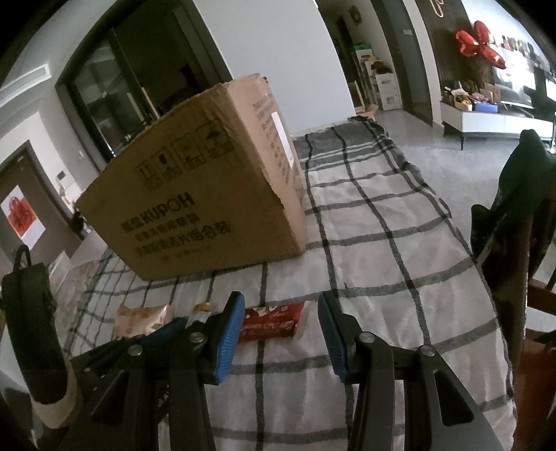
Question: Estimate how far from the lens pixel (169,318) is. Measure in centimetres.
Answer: 18.7

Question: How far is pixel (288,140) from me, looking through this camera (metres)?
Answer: 0.226

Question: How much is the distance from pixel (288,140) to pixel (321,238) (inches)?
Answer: 4.7

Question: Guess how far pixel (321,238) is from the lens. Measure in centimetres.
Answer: 19.9

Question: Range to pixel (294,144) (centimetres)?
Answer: 40.4

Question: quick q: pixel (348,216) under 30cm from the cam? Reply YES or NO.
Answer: YES

